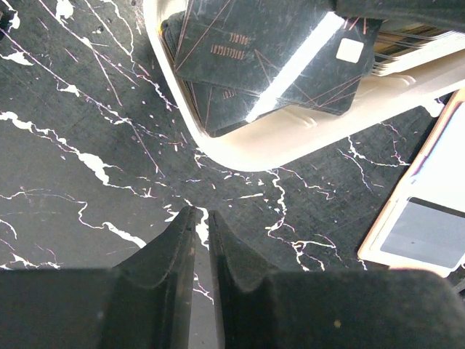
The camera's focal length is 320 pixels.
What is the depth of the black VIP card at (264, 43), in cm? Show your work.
True size ≈ 8.6 cm
Edge pixels: (183, 27), (367, 64)
Size in the image = √((367 − 183)² + (64 − 27)²) = 188 px
Depth = focal length × true size ÷ size in the image = 320 × 8.6 ÷ 188 = 14.6 cm
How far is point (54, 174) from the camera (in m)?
0.221
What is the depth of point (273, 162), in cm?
14.7
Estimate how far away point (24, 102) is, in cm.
20.0
